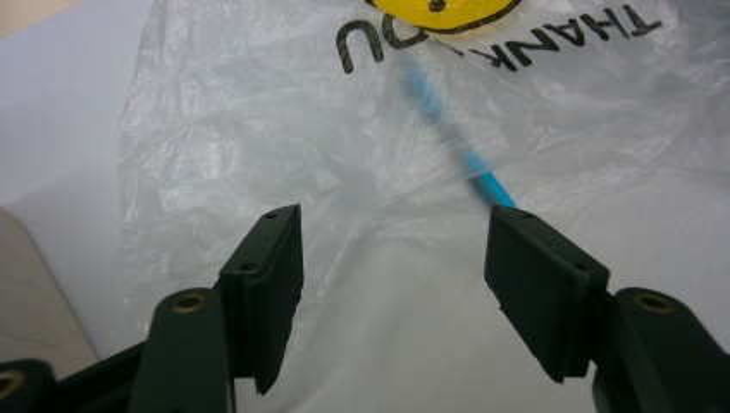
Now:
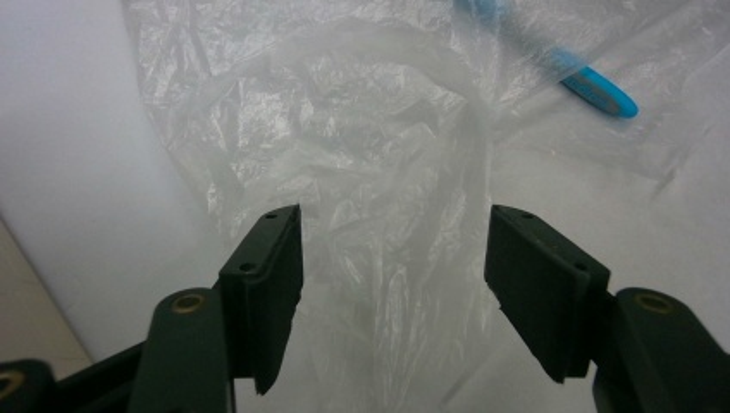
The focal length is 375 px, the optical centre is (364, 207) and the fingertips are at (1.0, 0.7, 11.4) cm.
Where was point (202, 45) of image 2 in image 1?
[180, 92]
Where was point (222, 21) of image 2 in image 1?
[202, 77]
